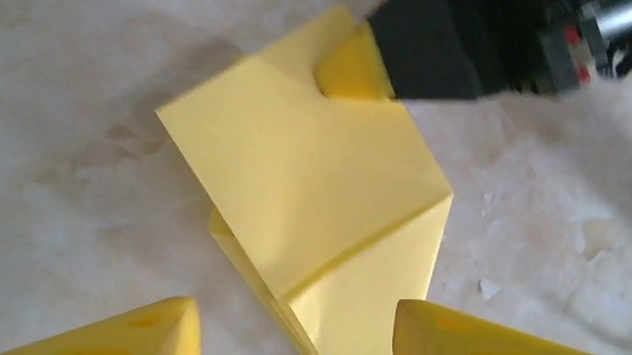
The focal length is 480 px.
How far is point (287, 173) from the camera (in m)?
0.21
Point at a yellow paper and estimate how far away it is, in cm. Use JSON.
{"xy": [329, 192], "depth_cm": 21.4}
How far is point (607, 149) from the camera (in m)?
0.36
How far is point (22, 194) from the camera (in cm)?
20.3
